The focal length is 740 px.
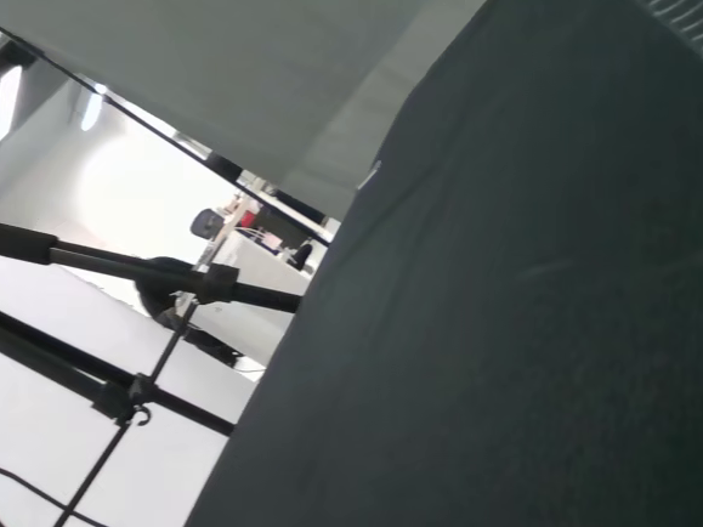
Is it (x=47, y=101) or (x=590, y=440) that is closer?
(x=590, y=440)

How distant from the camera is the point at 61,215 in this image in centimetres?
754.2

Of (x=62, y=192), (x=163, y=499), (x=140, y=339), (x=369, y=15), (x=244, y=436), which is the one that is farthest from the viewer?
(x=62, y=192)

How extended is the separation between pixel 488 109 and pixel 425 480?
11.66 inches

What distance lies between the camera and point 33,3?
79.79 inches

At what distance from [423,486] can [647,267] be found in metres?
0.10

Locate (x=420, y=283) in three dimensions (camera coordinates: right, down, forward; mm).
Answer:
(37, 11, 391)

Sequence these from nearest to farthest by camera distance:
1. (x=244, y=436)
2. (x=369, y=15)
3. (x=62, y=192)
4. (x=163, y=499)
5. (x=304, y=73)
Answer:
(x=244, y=436)
(x=369, y=15)
(x=304, y=73)
(x=163, y=499)
(x=62, y=192)

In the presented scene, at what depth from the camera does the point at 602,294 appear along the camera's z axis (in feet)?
0.72

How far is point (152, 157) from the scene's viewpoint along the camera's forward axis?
303.04 inches

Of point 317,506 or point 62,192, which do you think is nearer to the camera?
point 317,506

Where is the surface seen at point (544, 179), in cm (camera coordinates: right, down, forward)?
(8.3, -3.7, 31.9)

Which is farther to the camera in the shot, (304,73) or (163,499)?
(163,499)

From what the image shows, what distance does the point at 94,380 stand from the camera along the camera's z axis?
2.697 ft

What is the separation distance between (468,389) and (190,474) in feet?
7.16

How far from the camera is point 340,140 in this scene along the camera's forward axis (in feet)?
7.36

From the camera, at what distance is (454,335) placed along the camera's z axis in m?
0.30

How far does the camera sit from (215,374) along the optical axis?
8.969ft

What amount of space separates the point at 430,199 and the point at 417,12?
135.2 centimetres

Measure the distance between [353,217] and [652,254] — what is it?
50.8 cm

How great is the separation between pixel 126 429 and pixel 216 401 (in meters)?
1.84

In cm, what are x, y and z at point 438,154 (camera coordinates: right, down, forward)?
(6.4, -7.9, 53.9)

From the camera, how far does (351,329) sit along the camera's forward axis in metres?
0.46
